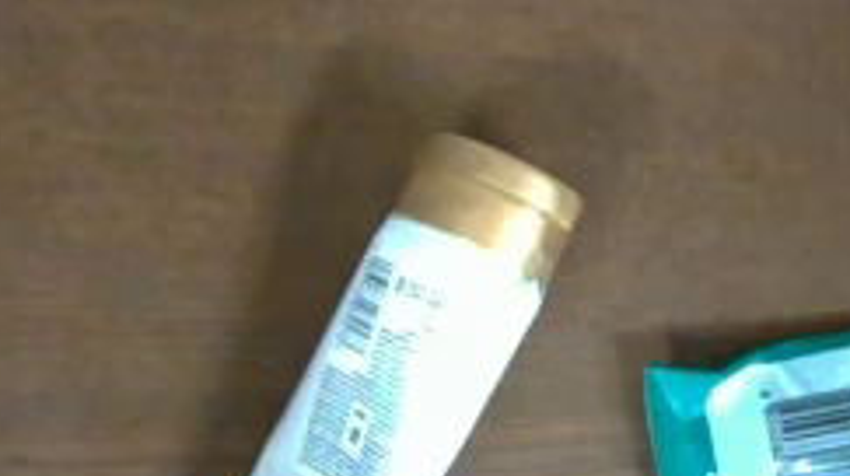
Input: Could you tell me the width of the tan cap?
Output: Looks like 0.024m.
Input: longest dimension the tan cap
Output: Around 0.044m, longest side.
Input: The tan cap — depth?
Output: Close to 0.296m.
